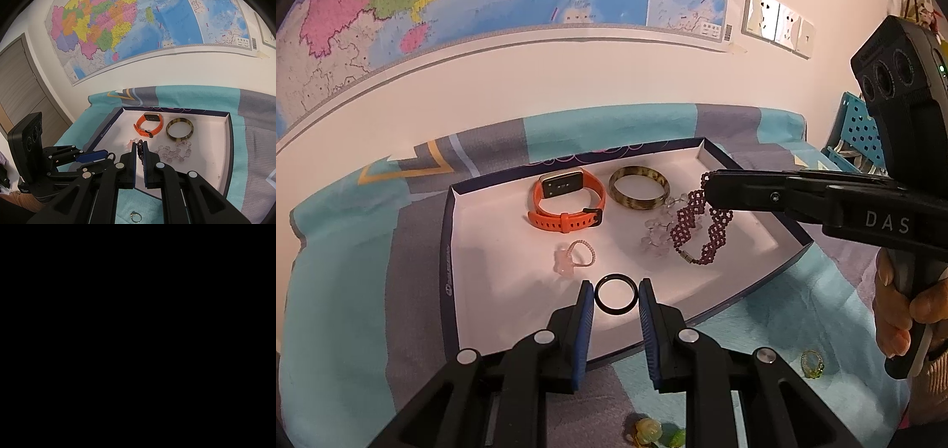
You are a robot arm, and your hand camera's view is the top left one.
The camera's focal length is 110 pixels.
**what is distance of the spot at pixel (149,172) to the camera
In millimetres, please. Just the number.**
73

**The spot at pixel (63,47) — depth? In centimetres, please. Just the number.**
38.1

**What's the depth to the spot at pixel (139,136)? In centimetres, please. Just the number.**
25.0

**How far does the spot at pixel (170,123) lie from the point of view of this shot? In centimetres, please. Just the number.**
23.7

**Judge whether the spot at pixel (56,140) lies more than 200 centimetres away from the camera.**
no

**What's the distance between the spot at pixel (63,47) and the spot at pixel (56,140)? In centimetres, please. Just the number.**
126.5

